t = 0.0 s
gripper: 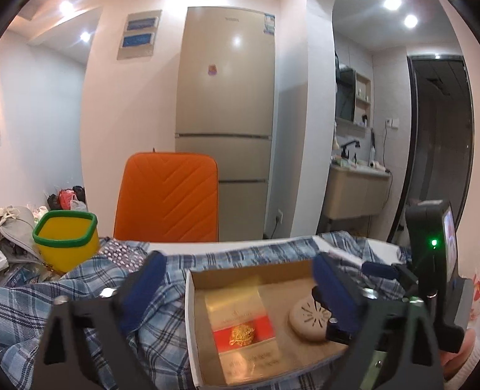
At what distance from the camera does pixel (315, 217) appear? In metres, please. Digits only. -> 1.35
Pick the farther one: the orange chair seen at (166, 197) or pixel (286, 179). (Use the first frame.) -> pixel (286, 179)
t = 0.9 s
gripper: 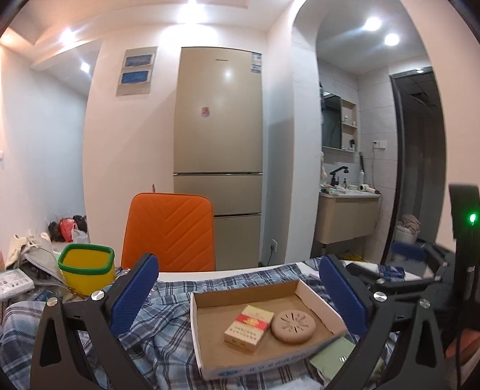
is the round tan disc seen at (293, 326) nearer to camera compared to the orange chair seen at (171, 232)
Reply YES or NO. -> YES
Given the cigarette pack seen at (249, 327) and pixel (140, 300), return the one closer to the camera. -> pixel (140, 300)
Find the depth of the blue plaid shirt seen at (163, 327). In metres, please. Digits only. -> 0.26
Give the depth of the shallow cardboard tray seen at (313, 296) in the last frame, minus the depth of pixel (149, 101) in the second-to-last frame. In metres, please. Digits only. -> -0.90
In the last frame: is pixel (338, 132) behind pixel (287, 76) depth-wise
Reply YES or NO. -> YES
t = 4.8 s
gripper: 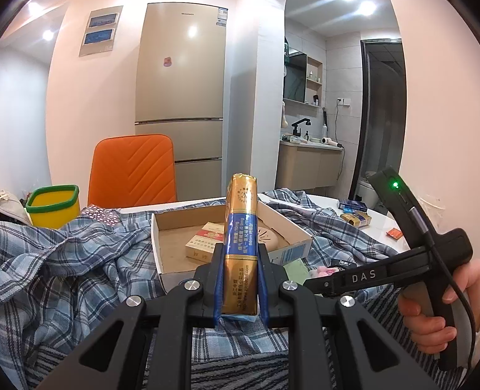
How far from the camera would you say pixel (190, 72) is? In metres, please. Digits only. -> 0.91
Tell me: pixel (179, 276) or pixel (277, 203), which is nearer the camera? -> pixel (179, 276)
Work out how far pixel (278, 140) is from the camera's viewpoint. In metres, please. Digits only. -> 1.41
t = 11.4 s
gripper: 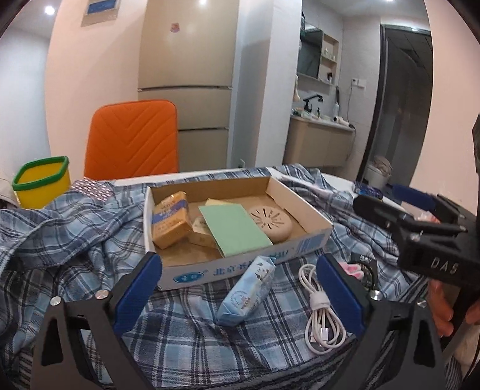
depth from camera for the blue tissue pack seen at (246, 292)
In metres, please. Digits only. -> 0.15
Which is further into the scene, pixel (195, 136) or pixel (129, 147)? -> pixel (195, 136)
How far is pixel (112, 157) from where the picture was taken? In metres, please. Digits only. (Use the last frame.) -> 0.54
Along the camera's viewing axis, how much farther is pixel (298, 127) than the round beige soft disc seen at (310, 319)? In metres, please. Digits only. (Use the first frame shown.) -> 1.00
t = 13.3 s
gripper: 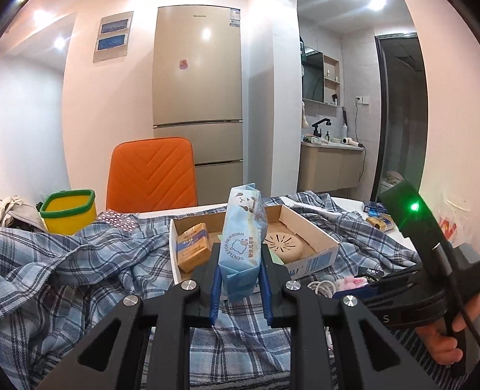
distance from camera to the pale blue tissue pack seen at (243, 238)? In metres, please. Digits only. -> 0.10
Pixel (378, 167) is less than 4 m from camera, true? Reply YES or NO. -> YES
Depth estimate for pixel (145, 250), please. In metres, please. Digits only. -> 0.29
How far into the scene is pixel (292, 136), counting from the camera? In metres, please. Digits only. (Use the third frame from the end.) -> 1.41
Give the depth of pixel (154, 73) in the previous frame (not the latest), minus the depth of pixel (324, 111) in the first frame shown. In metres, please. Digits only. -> -0.35
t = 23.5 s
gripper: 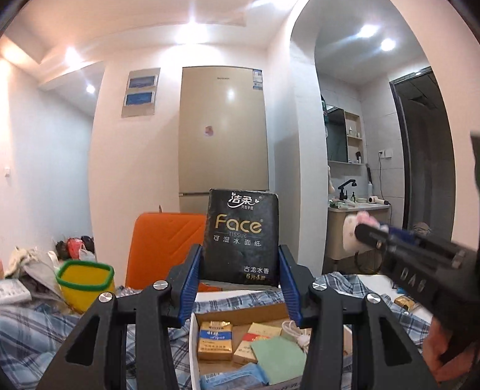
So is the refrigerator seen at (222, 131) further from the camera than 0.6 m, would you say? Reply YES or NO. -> YES
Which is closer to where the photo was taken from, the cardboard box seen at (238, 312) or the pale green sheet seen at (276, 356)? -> pale green sheet
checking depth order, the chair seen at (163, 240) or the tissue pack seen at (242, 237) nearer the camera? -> tissue pack
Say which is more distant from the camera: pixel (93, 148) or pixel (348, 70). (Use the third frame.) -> pixel (348, 70)
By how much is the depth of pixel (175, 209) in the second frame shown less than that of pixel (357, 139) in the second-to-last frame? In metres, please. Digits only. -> 1.15
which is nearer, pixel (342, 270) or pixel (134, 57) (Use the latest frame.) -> pixel (134, 57)
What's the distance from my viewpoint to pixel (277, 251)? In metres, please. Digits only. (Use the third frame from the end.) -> 0.21
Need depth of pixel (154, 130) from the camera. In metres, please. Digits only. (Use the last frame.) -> 1.45
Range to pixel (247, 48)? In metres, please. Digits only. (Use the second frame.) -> 1.46
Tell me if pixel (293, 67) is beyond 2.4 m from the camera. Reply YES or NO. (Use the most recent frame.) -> NO
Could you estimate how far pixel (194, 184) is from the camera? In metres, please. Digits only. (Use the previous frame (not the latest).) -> 0.63
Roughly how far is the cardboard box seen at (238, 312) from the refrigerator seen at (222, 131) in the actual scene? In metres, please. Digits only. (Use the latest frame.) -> 0.95
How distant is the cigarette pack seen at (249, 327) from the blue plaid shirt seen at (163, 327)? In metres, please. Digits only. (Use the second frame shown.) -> 0.15
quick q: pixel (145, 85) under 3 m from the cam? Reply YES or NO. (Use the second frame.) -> YES
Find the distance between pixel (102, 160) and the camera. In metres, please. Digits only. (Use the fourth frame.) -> 0.54
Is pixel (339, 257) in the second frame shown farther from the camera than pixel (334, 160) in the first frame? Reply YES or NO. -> YES
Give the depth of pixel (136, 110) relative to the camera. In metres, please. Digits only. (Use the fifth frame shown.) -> 1.27
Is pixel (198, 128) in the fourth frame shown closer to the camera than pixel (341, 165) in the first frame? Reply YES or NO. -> YES
